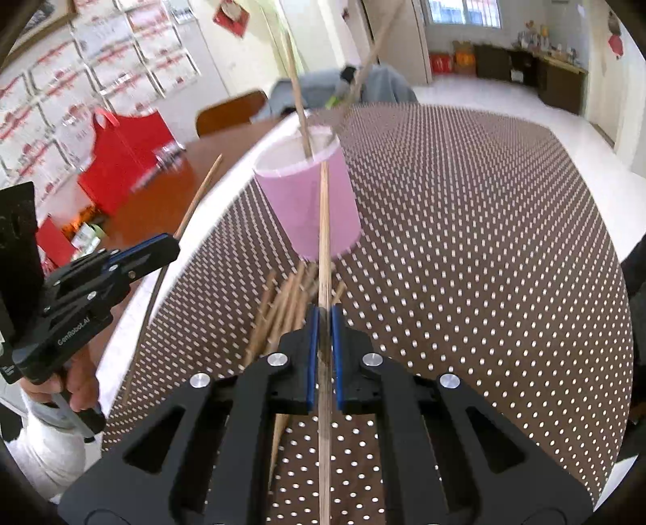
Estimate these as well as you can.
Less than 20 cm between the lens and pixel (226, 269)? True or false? false
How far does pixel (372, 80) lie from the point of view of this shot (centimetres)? approx. 54.4 cm
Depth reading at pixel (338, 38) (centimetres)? approx. 154.8 cm
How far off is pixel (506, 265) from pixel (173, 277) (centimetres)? approx. 41.0 cm
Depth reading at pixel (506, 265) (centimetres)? approx. 19.6 cm
